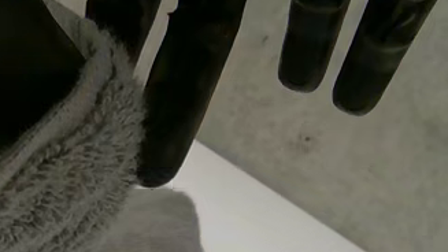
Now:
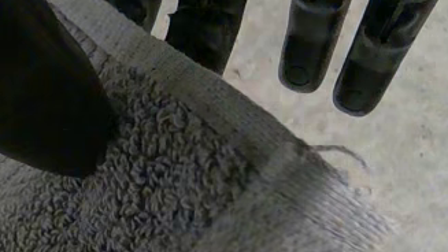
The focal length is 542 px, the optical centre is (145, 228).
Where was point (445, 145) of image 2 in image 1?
out of view
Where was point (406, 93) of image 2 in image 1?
out of view
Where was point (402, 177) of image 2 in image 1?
out of view
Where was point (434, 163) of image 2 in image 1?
out of view
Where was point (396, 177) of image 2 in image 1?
out of view
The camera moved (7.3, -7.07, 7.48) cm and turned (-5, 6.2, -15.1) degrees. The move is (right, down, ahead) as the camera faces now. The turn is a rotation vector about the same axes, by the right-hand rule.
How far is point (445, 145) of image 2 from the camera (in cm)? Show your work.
Match in image 1: out of view, so can't triangulate
Estimated depth ≈ 49.8 cm
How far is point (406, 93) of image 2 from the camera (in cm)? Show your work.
Match in image 1: out of view, so can't triangulate
Estimated depth ≈ 50.8 cm
